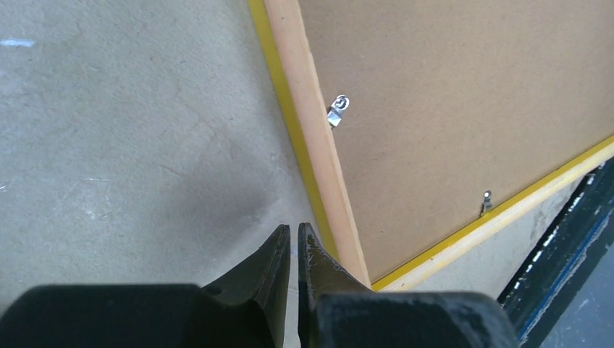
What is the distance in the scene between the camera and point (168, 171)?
0.141 m

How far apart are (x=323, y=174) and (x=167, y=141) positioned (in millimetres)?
75

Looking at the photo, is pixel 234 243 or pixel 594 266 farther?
pixel 594 266

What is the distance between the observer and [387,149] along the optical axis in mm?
181

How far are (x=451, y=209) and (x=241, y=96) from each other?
16.2 centimetres

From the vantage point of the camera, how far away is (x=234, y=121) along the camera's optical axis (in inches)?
5.80

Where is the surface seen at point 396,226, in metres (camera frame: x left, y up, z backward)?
(-0.055, -0.032, -0.200)

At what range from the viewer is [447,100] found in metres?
0.188

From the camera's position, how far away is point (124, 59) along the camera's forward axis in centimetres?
12.2

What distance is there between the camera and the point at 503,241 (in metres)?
0.274

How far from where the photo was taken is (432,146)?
194 mm

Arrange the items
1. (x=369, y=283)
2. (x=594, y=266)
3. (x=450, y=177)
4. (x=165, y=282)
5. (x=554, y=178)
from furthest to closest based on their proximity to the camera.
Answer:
(x=594, y=266) > (x=554, y=178) > (x=450, y=177) > (x=369, y=283) > (x=165, y=282)

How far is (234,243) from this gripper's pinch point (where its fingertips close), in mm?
39

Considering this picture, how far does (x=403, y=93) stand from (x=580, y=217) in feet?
0.909

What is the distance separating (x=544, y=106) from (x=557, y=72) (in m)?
0.024

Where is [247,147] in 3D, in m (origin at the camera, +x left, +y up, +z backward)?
(0.031, 0.015, -0.154)

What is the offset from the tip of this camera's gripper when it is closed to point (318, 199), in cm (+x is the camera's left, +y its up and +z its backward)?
(-1.1, 1.3, -2.4)

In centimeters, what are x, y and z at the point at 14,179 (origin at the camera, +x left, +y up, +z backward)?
(11.5, -0.1, -11.9)

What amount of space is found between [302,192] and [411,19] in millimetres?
109

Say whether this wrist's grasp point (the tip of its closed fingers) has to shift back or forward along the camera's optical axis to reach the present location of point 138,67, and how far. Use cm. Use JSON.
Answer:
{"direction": "back", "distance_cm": 2.3}

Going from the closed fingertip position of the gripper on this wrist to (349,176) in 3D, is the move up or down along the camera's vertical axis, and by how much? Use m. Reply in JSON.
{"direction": "up", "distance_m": 0.025}

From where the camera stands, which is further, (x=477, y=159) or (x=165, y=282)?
(x=477, y=159)

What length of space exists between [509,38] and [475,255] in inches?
6.62

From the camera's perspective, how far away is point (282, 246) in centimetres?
11.0

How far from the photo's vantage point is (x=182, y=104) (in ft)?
0.446

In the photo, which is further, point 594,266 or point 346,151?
point 594,266

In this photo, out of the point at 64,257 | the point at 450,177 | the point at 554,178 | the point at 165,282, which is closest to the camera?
the point at 64,257
